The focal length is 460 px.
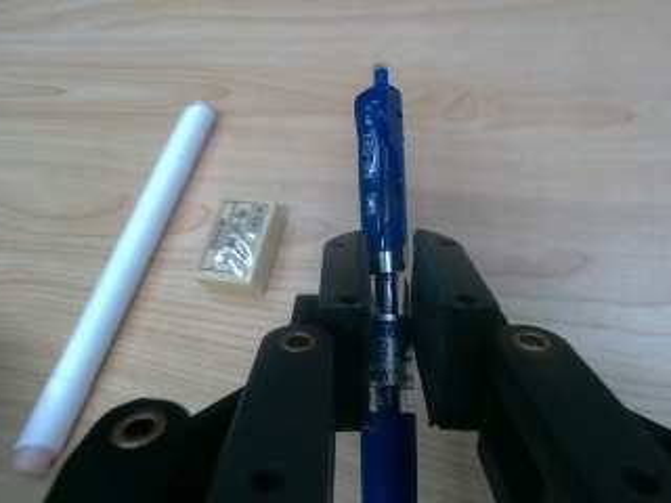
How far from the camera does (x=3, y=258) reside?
0.637 ft

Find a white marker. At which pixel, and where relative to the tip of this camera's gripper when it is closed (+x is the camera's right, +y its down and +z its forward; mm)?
(124,273), offset (-86, 1, 52)

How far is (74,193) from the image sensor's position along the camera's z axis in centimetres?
20.2

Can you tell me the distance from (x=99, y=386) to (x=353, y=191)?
0.366 feet

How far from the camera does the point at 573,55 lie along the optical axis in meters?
0.17

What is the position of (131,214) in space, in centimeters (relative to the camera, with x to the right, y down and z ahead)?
(-7.8, -1.4, 17.6)

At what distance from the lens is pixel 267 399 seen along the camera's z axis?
0.06 m

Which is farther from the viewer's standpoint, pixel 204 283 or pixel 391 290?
pixel 204 283

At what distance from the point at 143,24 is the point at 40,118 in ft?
0.24

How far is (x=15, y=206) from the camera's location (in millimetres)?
207

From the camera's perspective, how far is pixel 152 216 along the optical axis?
0.17m

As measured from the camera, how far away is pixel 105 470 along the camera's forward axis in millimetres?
52

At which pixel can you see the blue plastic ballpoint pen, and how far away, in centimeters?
(380,166), 10.9 centimeters

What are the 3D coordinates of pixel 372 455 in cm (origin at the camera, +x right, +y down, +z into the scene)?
(0.7, 4.1, 9.2)

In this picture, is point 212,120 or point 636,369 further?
point 212,120

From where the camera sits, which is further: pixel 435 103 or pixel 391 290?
pixel 435 103

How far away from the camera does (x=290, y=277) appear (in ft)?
0.52

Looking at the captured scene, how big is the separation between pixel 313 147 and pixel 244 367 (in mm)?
89

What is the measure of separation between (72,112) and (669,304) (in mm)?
263
